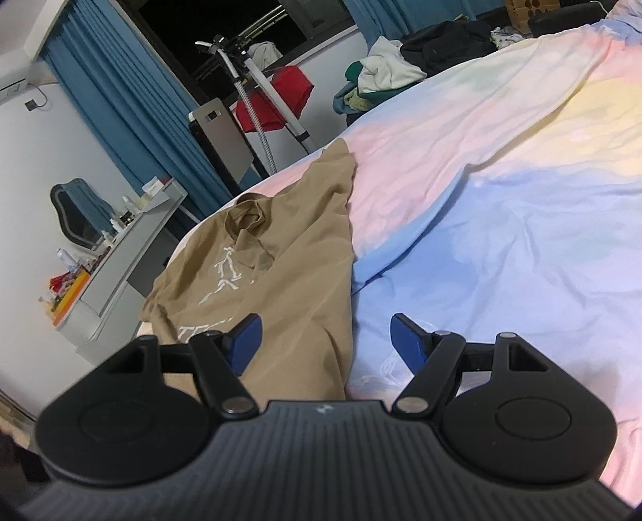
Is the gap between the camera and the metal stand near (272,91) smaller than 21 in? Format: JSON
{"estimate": false}
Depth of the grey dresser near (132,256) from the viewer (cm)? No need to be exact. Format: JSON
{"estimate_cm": 131}
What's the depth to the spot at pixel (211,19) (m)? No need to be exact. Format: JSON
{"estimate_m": 1.50}
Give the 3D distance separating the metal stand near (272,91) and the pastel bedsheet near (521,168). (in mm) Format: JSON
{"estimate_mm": 1045}
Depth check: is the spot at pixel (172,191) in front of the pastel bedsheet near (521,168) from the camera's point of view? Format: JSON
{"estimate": false}
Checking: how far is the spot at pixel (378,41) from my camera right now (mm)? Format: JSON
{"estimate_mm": 1156}
